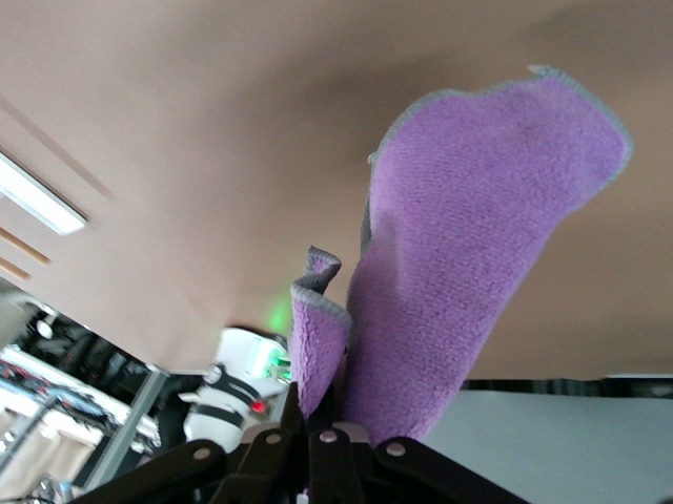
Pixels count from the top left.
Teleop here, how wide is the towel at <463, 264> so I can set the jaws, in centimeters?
7.9
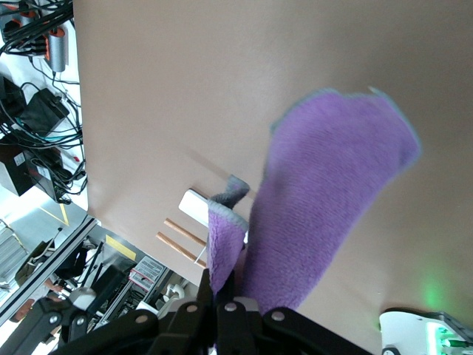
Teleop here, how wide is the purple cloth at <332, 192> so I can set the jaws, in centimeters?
6.6
